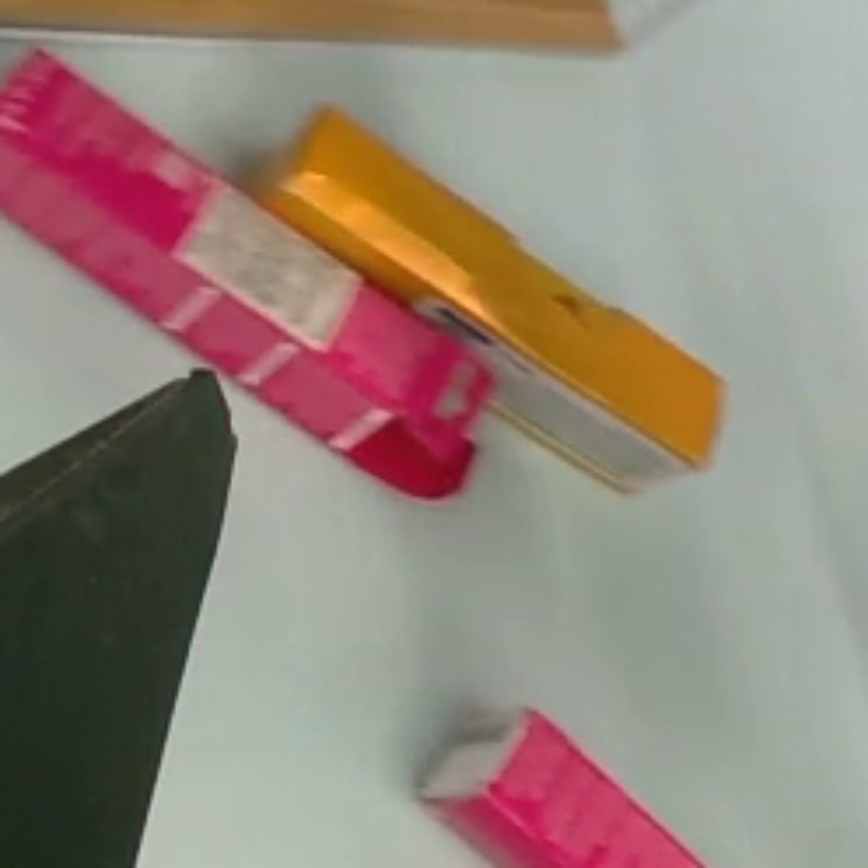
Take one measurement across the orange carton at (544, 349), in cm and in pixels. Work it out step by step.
True size ≈ 19.2 cm
Edges: (276, 161), (709, 465)
Apparent size = √((709 - 276)² + (465 - 161)²) = 529 px
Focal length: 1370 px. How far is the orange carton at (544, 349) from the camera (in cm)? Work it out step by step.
Depth = focal length · true size / apparent size = 1370 · 19.2 / 529 = 49.7 cm
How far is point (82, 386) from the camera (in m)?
0.414
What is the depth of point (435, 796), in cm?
43.0
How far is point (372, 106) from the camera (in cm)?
52.7
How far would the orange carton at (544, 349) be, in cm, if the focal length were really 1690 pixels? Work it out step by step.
Depth = focal length · true size / apparent size = 1690 · 19.2 / 529 = 61.3 cm
